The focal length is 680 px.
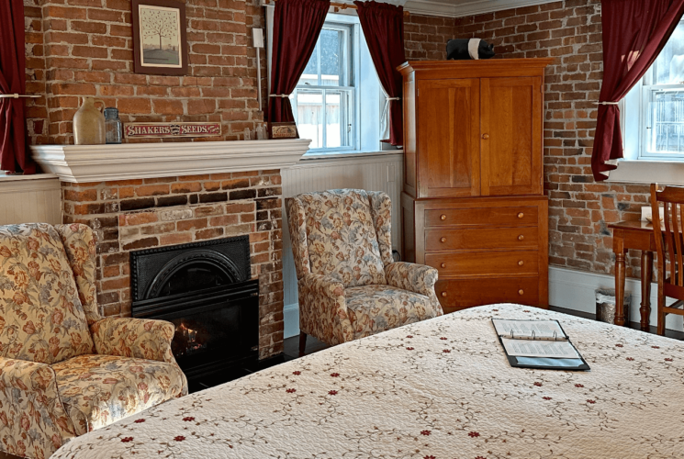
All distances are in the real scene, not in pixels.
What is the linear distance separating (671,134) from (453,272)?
1943 mm

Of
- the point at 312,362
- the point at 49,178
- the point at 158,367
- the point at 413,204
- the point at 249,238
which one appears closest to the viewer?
the point at 312,362

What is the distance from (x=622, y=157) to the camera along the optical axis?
5266 millimetres

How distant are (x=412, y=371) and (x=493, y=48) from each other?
4171 millimetres

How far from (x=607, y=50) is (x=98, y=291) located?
4035 millimetres

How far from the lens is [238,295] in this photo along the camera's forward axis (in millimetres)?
4379

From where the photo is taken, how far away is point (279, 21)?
4852 millimetres

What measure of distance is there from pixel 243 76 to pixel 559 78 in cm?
272

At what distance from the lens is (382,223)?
4914 millimetres

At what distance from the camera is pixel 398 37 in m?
5.71

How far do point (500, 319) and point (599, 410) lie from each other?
37.9 inches

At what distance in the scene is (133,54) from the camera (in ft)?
12.7

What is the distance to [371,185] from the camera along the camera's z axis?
18.7ft

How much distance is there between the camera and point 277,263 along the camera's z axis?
4.63 meters

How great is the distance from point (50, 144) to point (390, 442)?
274 centimetres

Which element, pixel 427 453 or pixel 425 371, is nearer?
pixel 427 453

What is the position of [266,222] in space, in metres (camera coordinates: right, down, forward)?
(-0.50, -0.05, 4.54)

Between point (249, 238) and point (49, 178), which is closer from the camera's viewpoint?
point (49, 178)

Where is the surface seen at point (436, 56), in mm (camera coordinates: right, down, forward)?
(857, -1568, 6203)

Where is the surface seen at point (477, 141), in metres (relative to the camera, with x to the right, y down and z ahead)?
(1.05, -0.68, 5.30)

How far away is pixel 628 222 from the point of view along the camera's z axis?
4.96 m

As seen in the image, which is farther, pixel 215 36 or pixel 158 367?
pixel 215 36

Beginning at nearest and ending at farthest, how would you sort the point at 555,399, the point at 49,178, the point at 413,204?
the point at 555,399, the point at 49,178, the point at 413,204
